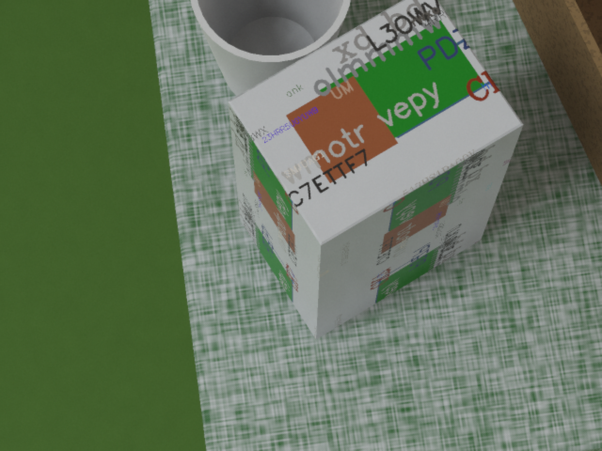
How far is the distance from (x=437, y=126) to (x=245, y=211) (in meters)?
0.151

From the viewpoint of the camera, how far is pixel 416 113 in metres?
0.687

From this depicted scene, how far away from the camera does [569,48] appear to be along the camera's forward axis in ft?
2.681

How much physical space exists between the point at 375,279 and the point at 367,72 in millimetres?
126

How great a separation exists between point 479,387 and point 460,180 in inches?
5.84

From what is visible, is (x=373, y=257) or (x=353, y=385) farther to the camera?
(x=353, y=385)

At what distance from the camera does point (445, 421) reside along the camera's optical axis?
2.695 ft

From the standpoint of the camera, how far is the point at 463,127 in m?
0.685

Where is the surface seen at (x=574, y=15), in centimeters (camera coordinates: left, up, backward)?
(-12.0, 9.2, -79.5)

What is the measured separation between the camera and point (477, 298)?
2.746 feet

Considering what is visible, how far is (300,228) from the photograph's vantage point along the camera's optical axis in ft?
2.283

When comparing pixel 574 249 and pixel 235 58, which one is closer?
pixel 235 58

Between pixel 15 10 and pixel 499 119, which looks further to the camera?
pixel 15 10

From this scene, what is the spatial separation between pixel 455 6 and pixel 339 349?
0.179m

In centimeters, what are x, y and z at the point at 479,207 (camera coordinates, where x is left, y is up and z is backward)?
(-7.6, 0.8, -77.6)

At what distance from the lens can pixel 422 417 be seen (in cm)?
82.2

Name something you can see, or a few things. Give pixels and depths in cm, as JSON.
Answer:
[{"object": "cup", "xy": [265, 34], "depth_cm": 86.8}]

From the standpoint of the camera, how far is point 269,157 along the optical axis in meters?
0.682
